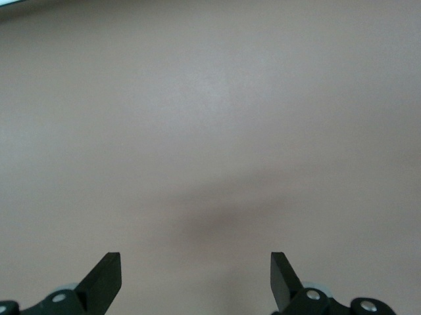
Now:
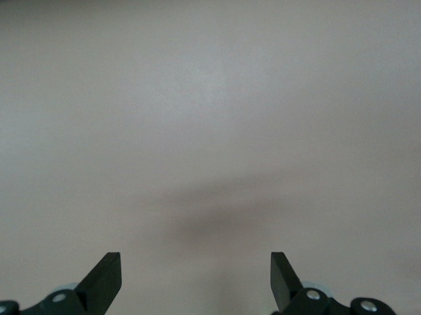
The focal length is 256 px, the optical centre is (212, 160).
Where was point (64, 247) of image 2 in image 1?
[74, 255]
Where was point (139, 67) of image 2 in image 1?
[143, 80]
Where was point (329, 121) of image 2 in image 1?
[334, 129]
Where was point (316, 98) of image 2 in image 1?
[320, 106]
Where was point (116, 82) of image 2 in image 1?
[122, 94]
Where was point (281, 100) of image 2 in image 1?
[285, 108]
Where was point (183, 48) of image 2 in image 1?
[187, 60]
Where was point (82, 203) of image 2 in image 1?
[91, 212]
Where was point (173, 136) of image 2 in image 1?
[179, 147]
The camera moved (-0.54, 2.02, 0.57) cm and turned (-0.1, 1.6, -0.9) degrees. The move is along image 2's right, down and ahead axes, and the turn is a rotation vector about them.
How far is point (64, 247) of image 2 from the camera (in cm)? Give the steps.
In image 1: (74, 255)
Lens distortion: small
With the camera's turn undone = (74, 255) rotated by (0.1, -1.6, 0.9) degrees = (63, 254)
Shift in y = 254 - 247 = 7 px, too small to triangulate
Depth by eye ≈ 62.7 cm
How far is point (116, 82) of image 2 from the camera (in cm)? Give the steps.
In image 1: (122, 94)
Lens distortion: small
With the camera's turn undone = (122, 94) rotated by (0.1, -1.6, 0.9) degrees = (115, 91)
Shift in y = 91 - 82 = 9 px, too small to triangulate
Depth by eye ≈ 56.8 cm
